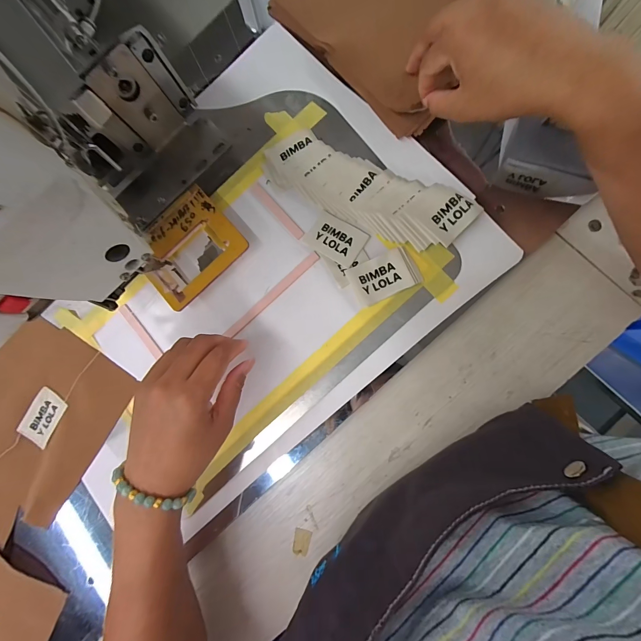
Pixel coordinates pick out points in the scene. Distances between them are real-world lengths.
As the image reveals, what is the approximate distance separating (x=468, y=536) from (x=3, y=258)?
12.71 inches

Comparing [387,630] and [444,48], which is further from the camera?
[444,48]

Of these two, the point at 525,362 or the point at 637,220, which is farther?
the point at 525,362

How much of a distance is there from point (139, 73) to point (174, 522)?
380 mm

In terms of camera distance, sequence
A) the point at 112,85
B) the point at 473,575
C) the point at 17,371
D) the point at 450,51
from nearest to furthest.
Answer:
the point at 473,575 < the point at 450,51 < the point at 112,85 < the point at 17,371

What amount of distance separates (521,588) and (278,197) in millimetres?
362

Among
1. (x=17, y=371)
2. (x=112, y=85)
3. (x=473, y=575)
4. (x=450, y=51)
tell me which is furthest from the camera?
(x=17, y=371)

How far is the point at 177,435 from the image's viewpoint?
22.3 centimetres

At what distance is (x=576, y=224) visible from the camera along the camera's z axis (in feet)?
1.005

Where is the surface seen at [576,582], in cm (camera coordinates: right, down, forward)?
(12.7, 13.0, 15.1)

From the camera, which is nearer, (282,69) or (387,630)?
(387,630)

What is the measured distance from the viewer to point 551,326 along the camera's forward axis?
0.305m

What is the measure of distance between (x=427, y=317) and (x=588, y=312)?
158 mm

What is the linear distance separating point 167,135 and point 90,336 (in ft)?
0.791

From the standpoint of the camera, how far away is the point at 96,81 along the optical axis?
0.827 feet

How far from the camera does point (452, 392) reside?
1.019 feet

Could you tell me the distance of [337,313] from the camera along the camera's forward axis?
31.5cm

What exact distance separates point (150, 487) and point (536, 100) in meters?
0.394

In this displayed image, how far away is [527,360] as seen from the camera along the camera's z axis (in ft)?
0.997

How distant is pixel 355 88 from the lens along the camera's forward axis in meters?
0.328

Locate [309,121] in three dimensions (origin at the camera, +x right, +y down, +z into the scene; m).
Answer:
(-0.012, -0.221, 0.338)

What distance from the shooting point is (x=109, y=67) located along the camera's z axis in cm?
24.6

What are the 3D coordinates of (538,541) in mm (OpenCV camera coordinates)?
(116, 118, 163)
